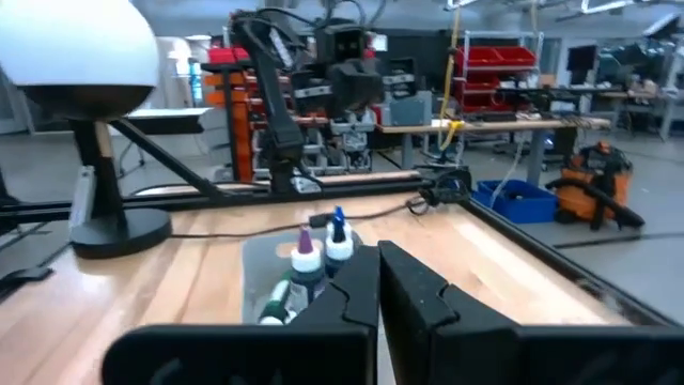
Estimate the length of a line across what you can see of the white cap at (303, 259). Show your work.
True span ≈ 2.7 cm
Edge pixels: (292, 261), (321, 258)
Apparent span = √((321 − 292)² + (261 − 258)²) = 29 px
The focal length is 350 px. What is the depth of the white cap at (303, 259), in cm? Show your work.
Depth = focal length × true span ÷ apparent span = 350 × 2.7 ÷ 29 = 32.6 cm
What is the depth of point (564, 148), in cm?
353.4
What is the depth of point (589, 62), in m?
3.578
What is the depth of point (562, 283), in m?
0.450
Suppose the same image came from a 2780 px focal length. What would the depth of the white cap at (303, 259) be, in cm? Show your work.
Depth = focal length × true span ÷ apparent span = 2780 × 2.7 ÷ 29 = 258.8 cm
